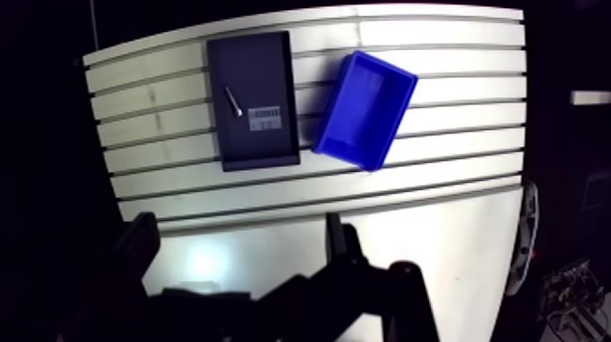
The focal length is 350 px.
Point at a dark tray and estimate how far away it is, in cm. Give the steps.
Location: (249, 58)
Endpoints: (247, 36), (261, 166)
Size in pixels = sqrt((261 - 247)^2 + (166 - 36)^2) = 131 px
True size ≈ 20.6 cm
Distance = focal length * true size / size in pixels = 350 * 20.6 / 131 = 55.0 cm
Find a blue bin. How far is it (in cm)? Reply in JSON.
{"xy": [370, 97], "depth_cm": 54.8}
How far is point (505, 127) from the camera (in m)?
0.577
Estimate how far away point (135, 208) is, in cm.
59.6
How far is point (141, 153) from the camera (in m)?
0.561
